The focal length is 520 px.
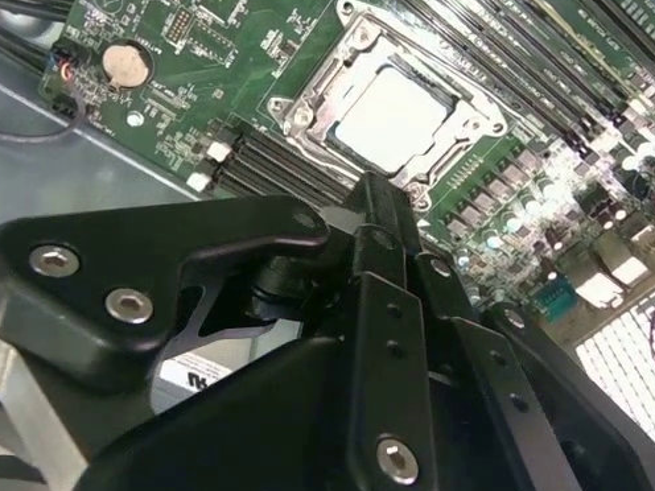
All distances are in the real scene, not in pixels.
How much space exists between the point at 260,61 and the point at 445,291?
168 mm

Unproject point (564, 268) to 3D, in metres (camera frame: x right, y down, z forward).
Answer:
(0.139, 0.014, 0.302)

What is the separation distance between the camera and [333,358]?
0.085 meters

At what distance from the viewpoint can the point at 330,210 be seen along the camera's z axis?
0.456 feet

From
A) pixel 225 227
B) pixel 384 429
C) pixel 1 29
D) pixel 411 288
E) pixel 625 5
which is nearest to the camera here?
pixel 384 429

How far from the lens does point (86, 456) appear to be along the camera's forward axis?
0.063m

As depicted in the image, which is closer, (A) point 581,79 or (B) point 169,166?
(A) point 581,79

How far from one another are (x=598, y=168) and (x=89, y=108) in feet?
0.867

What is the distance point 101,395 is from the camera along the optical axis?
0.071 m

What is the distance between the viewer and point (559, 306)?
1.048 feet

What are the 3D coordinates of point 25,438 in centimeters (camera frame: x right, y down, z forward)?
(-4.1, 2.6, 7.2)

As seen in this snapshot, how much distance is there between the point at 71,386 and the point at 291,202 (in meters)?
0.059

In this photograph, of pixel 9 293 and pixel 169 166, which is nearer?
pixel 9 293

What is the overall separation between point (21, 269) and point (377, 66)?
0.197m

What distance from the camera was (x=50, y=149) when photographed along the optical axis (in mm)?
237

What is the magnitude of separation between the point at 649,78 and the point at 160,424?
27.0 cm

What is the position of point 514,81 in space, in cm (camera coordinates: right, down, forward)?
(8.9, -7.8, 24.3)

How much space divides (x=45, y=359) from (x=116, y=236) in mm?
21

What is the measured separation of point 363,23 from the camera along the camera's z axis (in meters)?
0.227

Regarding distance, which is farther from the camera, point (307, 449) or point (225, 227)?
point (225, 227)

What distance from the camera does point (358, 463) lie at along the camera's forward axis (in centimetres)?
6.1

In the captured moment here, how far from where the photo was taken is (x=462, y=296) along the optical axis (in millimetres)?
118

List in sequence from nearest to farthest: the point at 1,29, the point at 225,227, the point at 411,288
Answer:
1. the point at 225,227
2. the point at 411,288
3. the point at 1,29
